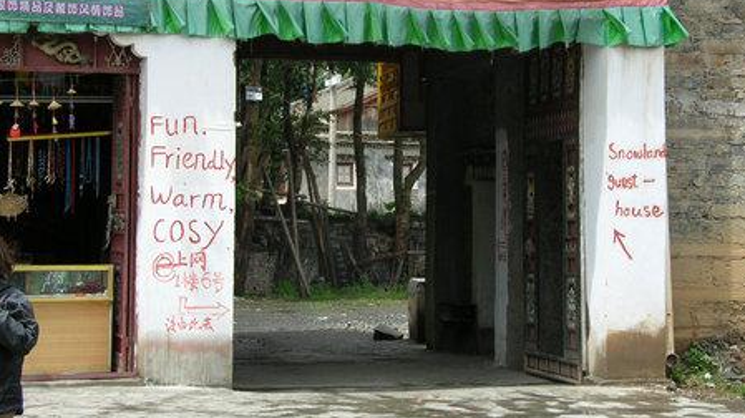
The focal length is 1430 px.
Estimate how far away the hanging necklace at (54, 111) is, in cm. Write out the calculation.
Opposite edges: (56, 97), (51, 131)
Physical size: about 32.8 cm
Apparent size = sqrt((56 - 51)^2 + (131 - 97)^2) = 34 px
Distance from the camera = focal length * physical size / apparent size = 1430 * 32.8 / 34 = 1379.5 cm
